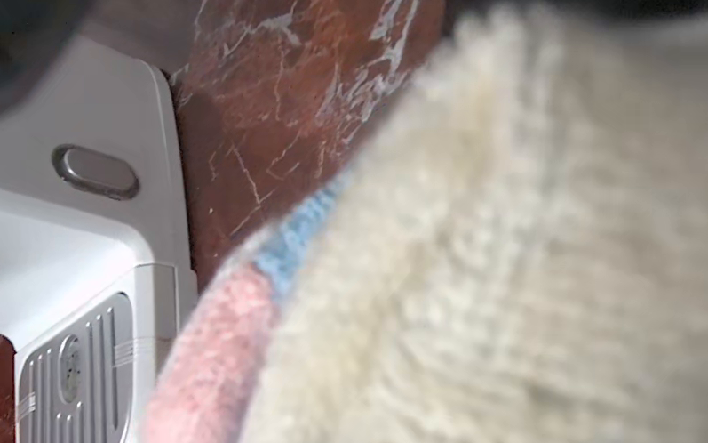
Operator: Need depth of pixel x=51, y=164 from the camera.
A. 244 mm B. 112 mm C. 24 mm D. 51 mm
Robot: A
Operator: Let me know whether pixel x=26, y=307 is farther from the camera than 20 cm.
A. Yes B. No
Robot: A
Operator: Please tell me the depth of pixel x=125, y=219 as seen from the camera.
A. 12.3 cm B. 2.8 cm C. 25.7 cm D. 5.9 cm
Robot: C
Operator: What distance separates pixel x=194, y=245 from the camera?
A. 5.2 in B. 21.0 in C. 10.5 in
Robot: C
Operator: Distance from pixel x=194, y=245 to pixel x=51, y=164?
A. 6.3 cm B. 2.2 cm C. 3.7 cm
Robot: A
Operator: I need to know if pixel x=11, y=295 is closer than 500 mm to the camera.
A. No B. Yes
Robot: B
